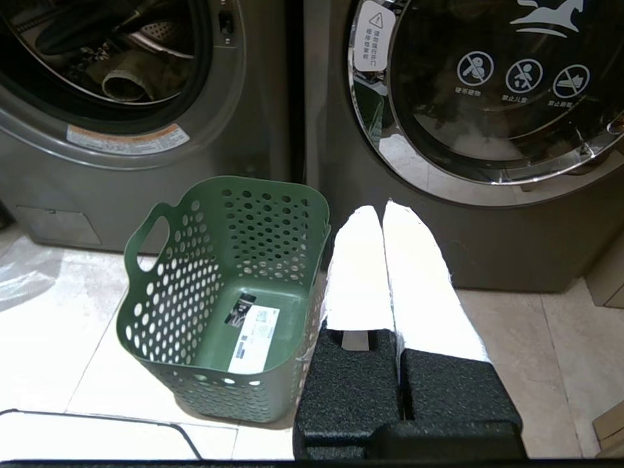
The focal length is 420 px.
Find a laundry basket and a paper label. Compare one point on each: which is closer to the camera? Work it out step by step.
Laundry basket: pixel (216, 317), depth ≈ 93.2 cm
Paper label: pixel (164, 140), depth ≈ 80.2 cm
Comparison: 80.2 < 93.2
Answer: paper label
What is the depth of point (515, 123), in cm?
70.1
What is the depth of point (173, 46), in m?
0.79
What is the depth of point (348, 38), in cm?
62.3
